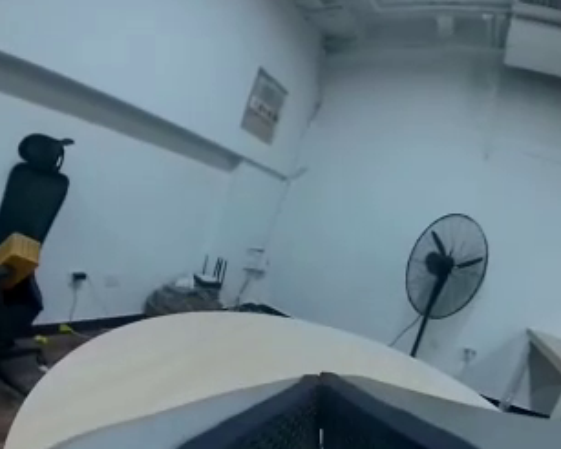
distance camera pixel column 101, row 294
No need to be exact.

About 166 centimetres.

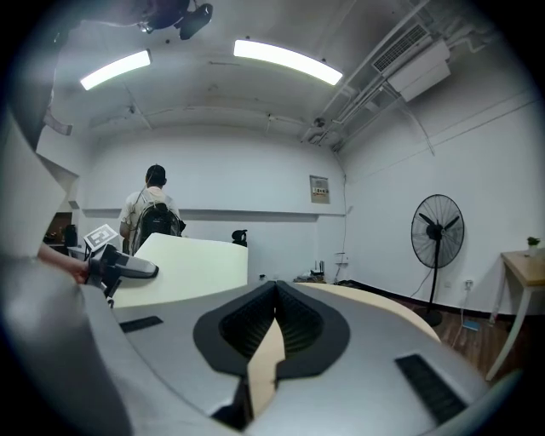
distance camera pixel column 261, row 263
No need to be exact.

About 200 centimetres.

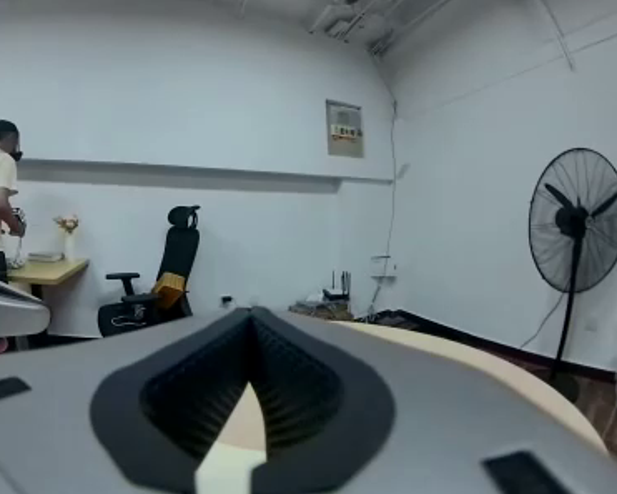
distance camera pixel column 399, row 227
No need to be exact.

About 262 centimetres.

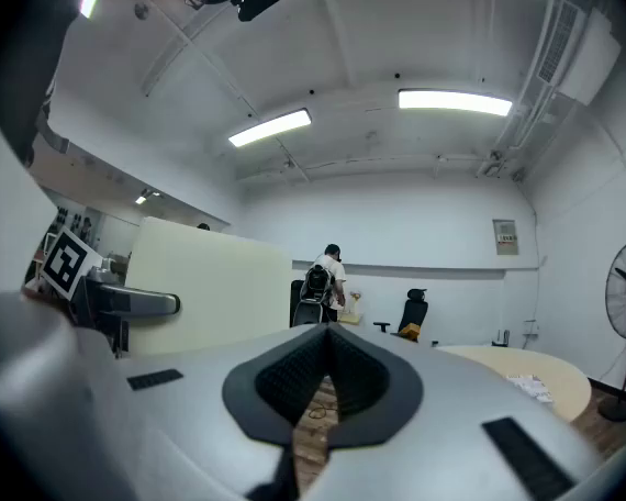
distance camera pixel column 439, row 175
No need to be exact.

About 206 centimetres.

